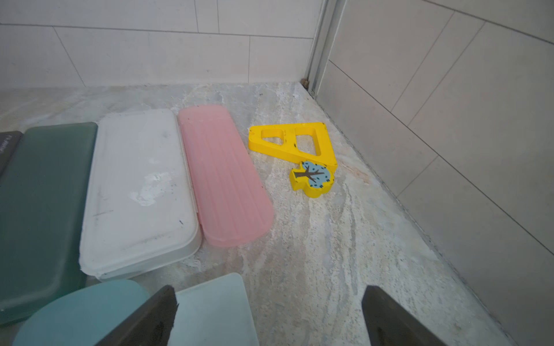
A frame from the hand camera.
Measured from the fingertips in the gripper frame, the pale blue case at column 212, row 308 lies 0.045 meters left, 0.061 meters down and 0.031 meters forward.
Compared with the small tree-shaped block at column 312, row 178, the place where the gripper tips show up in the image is lower.
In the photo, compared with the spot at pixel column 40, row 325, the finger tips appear higher.
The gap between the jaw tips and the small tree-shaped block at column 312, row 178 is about 0.170 meters.
